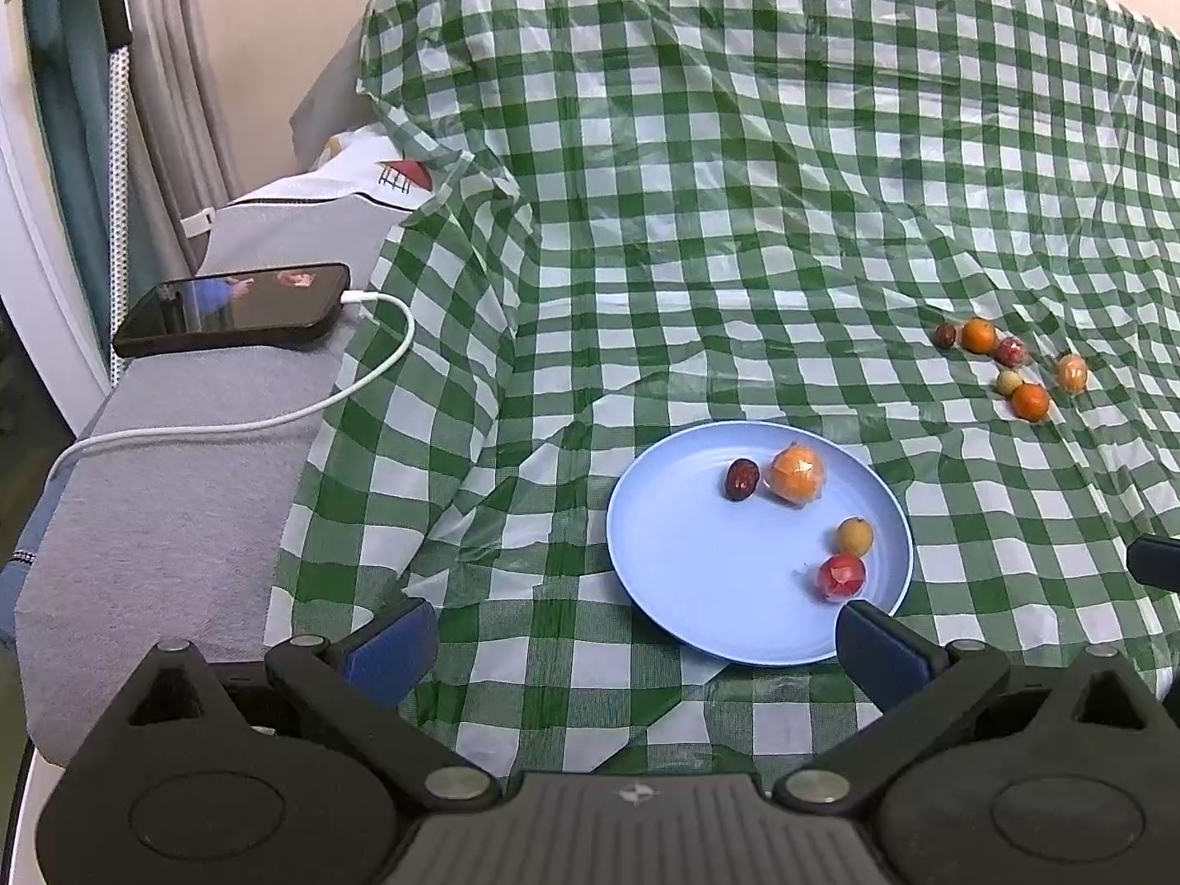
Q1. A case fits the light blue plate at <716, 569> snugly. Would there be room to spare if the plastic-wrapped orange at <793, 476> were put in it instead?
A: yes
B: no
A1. A

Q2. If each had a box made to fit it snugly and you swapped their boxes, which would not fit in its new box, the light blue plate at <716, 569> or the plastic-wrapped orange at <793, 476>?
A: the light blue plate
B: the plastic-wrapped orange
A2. A

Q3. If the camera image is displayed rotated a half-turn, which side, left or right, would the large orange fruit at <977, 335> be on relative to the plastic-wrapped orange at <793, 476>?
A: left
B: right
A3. A

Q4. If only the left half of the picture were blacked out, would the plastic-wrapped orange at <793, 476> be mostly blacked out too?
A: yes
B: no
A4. B

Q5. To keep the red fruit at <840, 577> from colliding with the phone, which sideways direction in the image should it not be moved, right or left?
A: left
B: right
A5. A

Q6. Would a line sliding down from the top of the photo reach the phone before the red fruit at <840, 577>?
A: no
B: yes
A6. B

